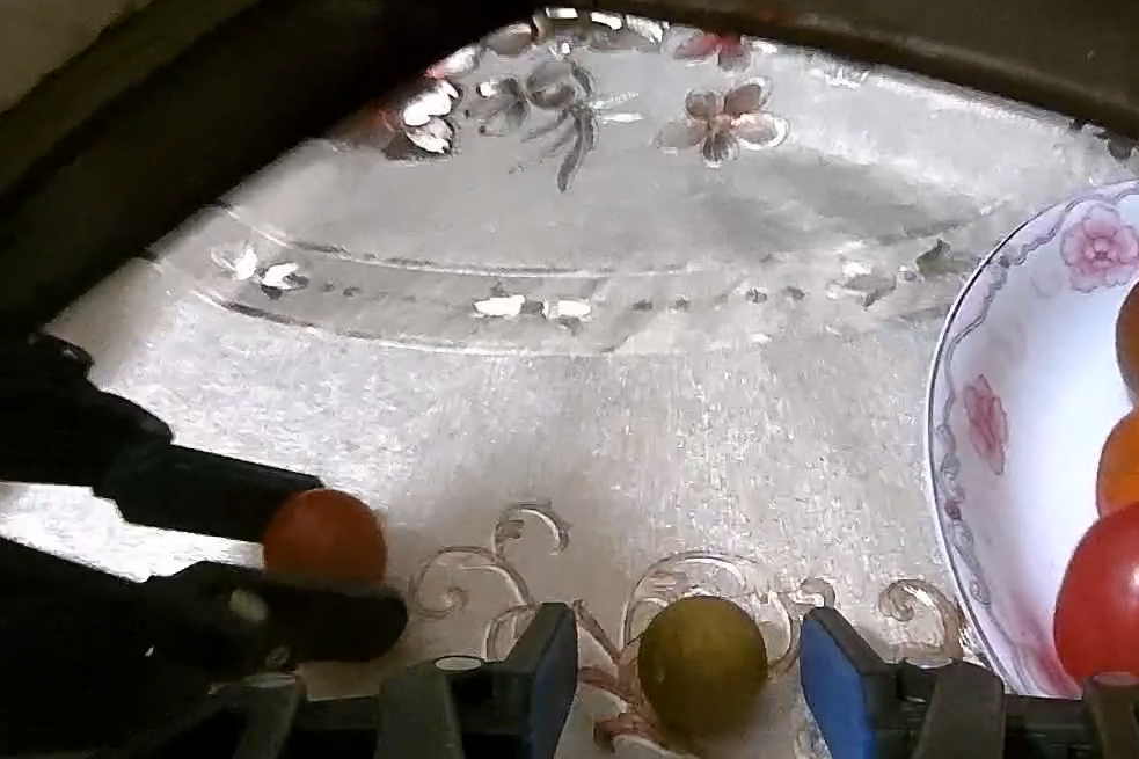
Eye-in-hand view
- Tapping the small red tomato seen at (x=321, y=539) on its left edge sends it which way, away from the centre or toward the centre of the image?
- Toward the centre
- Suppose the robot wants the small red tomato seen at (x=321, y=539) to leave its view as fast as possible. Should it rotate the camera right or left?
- Right
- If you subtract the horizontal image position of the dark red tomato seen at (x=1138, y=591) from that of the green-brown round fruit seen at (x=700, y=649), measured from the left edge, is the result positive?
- No
